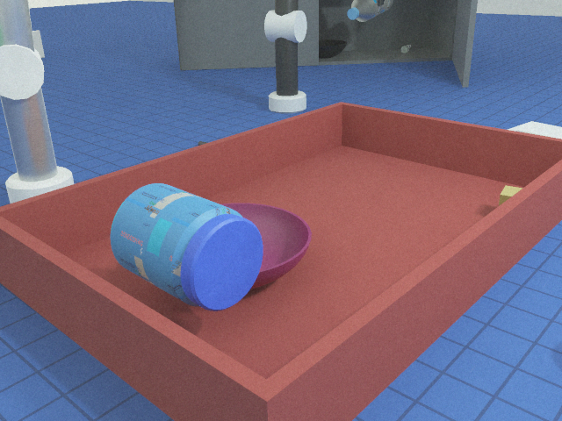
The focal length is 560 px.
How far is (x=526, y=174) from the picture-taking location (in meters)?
0.77

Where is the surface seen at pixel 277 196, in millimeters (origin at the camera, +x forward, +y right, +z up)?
(768, -4, 19)

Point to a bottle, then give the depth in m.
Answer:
[367, 9], 1.530 m

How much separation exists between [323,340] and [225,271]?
0.348 feet

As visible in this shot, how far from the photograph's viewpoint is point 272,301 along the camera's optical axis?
0.53 meters

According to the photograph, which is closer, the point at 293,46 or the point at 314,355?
the point at 314,355

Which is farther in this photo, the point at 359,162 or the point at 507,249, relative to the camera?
the point at 359,162

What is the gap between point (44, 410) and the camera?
16.23 inches

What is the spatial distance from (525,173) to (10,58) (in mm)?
683

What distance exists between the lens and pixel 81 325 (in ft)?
1.52

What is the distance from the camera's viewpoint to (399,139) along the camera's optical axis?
35.05 inches

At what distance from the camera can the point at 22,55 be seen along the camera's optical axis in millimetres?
685

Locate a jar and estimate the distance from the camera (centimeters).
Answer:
[187, 246], 41.1 centimeters

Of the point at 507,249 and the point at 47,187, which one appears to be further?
the point at 47,187

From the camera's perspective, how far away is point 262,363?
1.476 ft

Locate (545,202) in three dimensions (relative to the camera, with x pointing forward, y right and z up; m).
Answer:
(0.613, 0.289, 0.009)

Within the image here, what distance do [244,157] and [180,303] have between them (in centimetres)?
32.0

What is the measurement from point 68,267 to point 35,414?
0.11m

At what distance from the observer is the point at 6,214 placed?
0.57m
